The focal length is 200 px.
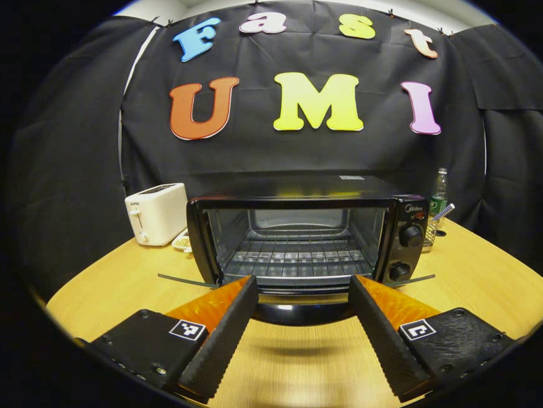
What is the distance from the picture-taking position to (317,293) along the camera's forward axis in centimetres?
25.3

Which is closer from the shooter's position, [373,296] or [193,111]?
[373,296]

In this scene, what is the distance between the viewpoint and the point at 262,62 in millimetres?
575

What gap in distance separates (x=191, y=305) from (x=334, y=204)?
175 millimetres

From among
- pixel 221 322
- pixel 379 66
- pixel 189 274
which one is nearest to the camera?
pixel 221 322

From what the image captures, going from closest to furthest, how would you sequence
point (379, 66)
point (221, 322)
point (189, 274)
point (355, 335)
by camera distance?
point (221, 322) < point (355, 335) < point (189, 274) < point (379, 66)

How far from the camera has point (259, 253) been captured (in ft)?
1.14

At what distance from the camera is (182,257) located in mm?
413

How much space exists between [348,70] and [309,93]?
0.21 meters

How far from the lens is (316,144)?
61.9cm

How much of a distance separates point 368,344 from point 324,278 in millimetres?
132

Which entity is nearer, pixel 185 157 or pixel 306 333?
pixel 306 333

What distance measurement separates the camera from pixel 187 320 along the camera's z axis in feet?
0.28

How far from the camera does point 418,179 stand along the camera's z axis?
0.59 m

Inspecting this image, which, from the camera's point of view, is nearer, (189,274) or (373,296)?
(373,296)

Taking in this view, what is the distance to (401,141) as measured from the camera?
0.57m

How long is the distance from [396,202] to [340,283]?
0.504ft

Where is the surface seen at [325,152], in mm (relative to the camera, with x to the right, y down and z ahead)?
(178, -197, 621)

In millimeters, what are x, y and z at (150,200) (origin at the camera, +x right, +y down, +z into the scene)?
(-298, -8, 420)

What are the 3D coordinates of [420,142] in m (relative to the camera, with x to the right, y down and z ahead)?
(0.553, -0.269, 0.562)

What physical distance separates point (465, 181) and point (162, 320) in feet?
3.38

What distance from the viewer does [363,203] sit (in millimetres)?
201

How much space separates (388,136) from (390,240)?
562 mm
